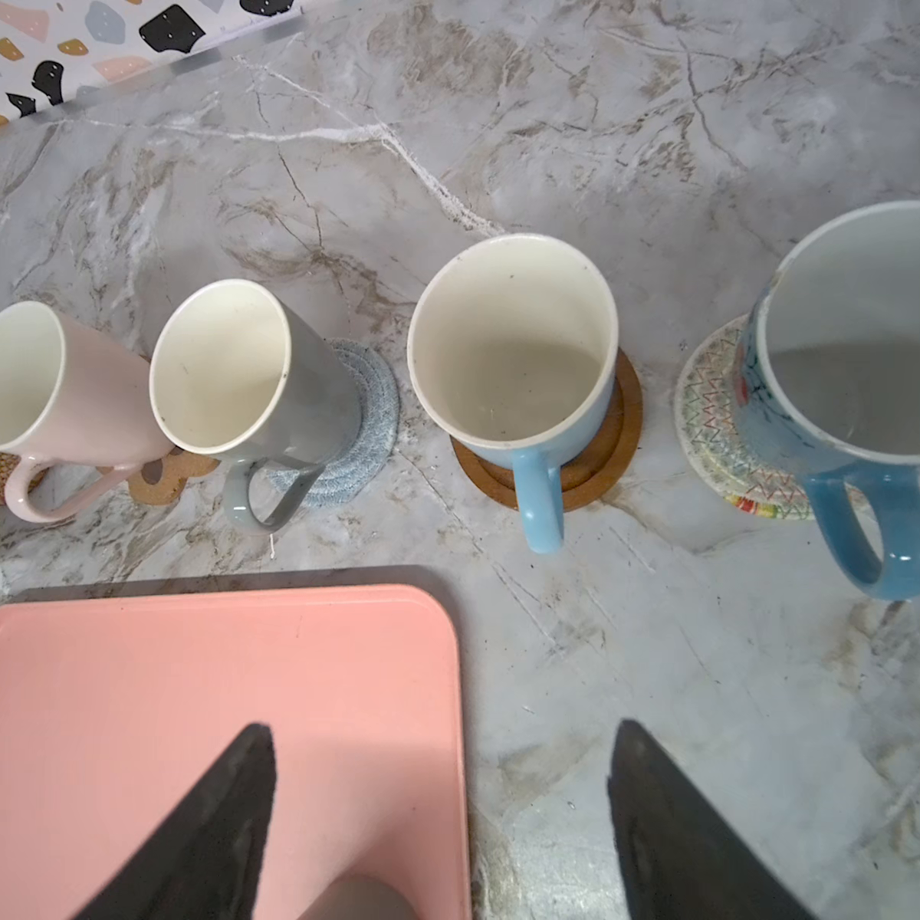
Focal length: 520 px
How far across, left or right, is the light blue cup at (905, 343) from the jaws? right by 189mm
How far does the arm still need to advance before the fingertips are even with the light blue cup at (905, 343)? approximately 141mm
Is moving up or moving down in the wrist cam view what aims the gripper at the light blue cup at (905, 343)? up
The pink cup at (26, 356), left of the hand or right of it? left
How far does the pink cup at (26, 356) lie from the point of view of this shot? approximately 311mm
